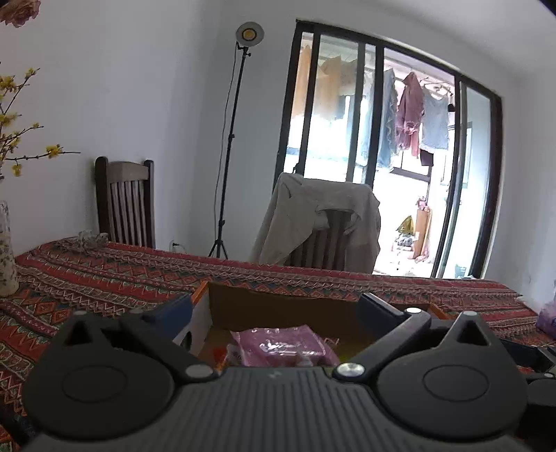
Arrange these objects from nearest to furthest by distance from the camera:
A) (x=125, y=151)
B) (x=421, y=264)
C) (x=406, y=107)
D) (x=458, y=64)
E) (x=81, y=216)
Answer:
(x=81, y=216) < (x=125, y=151) < (x=458, y=64) < (x=406, y=107) < (x=421, y=264)

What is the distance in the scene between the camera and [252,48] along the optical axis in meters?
1.61

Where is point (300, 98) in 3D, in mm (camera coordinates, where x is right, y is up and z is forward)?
(187, 1044, 1830)

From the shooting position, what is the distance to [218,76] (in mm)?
1615

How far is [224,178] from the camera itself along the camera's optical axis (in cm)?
161.5

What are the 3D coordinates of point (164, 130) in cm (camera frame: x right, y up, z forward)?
(-55.1, 50.4, 112.9)

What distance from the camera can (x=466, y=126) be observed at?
186.3 cm

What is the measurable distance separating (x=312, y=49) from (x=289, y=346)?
218.0 centimetres

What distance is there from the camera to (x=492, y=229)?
2027 mm

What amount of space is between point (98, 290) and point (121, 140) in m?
0.65

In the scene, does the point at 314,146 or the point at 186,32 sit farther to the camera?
the point at 314,146

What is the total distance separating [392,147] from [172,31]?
2.23 m

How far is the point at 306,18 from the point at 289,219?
1.75 meters

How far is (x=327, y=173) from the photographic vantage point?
201.4 cm

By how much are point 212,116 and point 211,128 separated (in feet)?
0.30

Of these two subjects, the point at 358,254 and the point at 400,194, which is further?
the point at 400,194

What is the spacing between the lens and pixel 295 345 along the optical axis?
22.2 centimetres

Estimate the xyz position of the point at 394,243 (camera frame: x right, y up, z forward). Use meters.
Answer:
(1.768, -0.160, 3.583)

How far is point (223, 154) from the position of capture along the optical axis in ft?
5.30

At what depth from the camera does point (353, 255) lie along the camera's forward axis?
113.7 cm

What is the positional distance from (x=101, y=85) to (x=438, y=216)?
3995 mm

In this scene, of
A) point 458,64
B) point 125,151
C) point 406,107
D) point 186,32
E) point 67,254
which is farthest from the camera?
point 406,107

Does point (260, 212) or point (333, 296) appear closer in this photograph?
point (333, 296)
